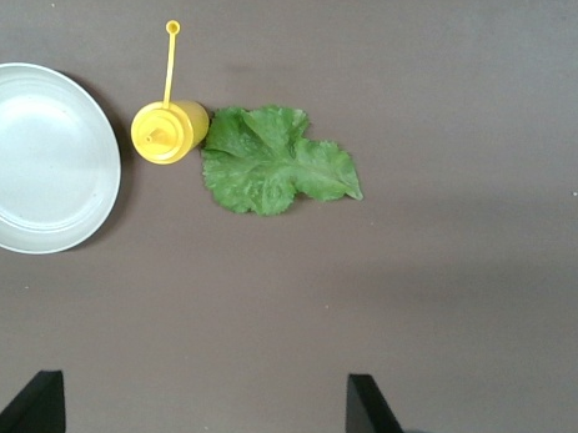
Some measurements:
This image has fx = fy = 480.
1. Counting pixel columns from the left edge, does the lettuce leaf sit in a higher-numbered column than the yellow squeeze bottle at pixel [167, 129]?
Yes
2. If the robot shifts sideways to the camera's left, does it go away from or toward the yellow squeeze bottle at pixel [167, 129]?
Toward
